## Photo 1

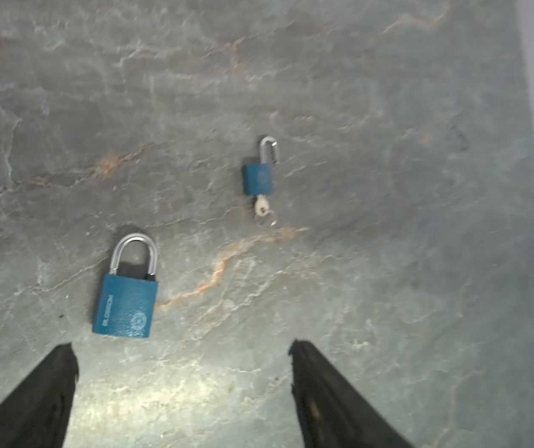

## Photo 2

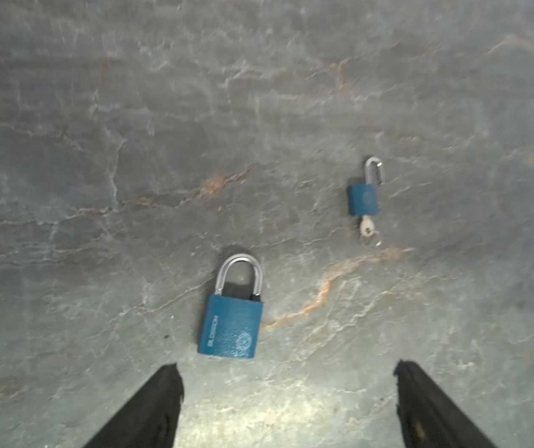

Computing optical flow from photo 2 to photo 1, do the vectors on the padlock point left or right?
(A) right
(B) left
B

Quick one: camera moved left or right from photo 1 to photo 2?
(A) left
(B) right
A

